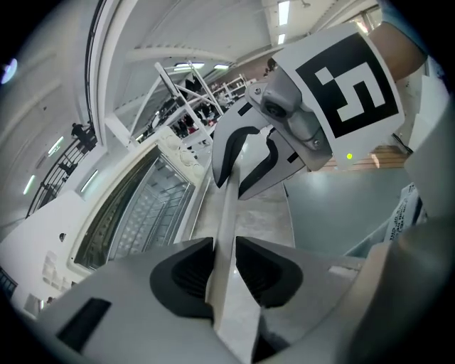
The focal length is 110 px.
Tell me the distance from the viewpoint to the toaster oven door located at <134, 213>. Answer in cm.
34.2 centimeters

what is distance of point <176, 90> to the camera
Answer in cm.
82.3 centimeters

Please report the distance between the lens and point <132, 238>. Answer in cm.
30.2 centimeters

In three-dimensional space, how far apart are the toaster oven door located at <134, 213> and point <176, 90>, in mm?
1180 millimeters

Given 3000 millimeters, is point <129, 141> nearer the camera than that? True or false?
true

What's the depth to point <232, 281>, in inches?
6.9 inches

